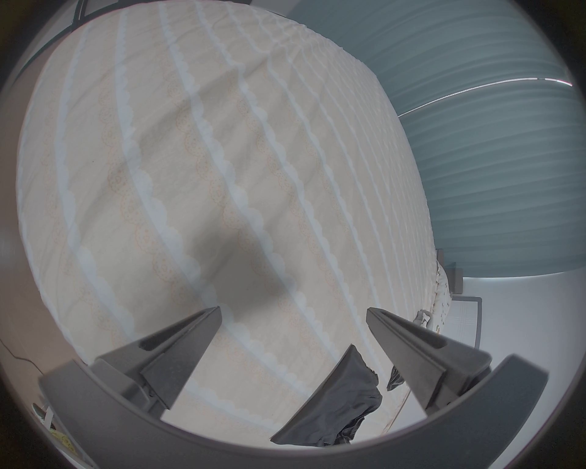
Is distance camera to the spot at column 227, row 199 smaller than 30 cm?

Yep.

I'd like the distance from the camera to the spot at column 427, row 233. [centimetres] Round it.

Approximately 79 cm.

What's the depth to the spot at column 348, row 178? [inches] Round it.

Approximately 11 in.

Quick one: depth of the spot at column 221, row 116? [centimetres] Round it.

Approximately 14 cm.

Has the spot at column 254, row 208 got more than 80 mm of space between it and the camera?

Yep.

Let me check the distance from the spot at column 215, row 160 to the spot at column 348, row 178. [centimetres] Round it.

Approximately 22 cm.

